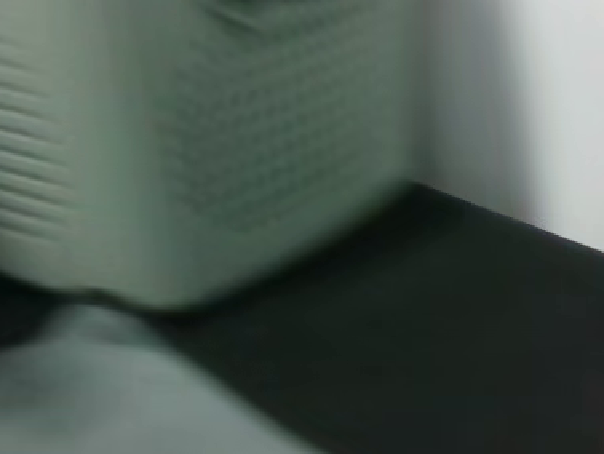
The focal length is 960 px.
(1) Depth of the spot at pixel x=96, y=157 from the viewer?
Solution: Around 0.403 meters.
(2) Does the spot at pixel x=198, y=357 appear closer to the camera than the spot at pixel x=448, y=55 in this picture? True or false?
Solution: True.
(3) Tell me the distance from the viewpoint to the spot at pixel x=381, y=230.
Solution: Around 0.558 meters.
